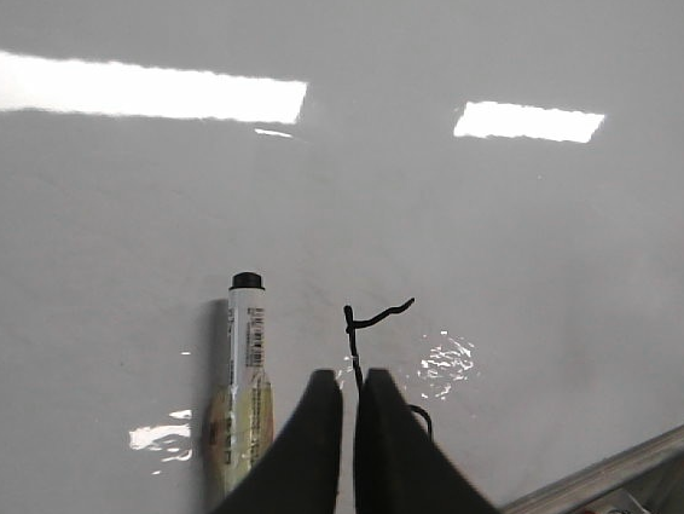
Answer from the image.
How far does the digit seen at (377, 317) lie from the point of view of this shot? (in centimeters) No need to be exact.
32 cm
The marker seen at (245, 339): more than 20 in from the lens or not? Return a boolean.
false
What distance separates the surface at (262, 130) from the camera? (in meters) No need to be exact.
0.29 m
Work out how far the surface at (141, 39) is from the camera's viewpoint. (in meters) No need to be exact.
0.27 m
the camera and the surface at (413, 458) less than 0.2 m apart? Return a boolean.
true
